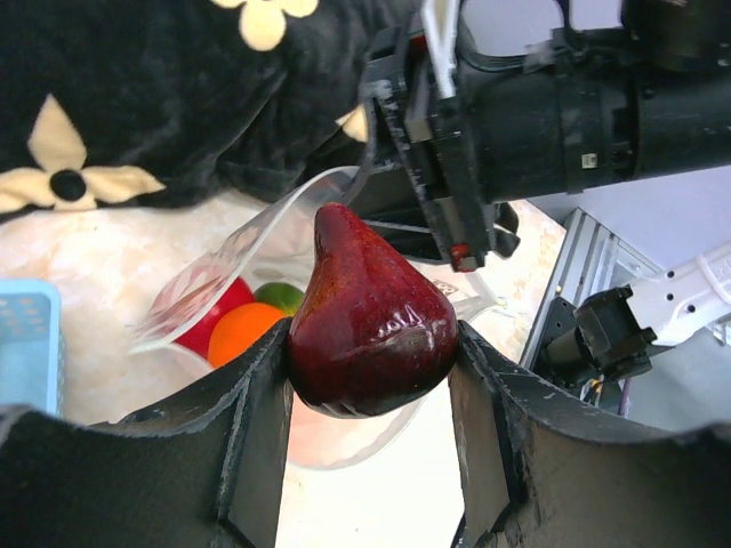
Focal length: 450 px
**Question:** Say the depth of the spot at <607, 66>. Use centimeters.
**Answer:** 15.3 cm

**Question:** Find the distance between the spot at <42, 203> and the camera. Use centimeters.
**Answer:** 41.3 cm

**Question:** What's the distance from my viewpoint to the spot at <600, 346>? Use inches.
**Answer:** 18.0 in

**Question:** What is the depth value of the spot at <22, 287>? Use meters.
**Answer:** 0.309 m

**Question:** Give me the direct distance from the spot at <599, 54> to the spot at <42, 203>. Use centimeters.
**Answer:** 46.6 cm

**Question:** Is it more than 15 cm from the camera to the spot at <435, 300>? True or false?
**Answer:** false

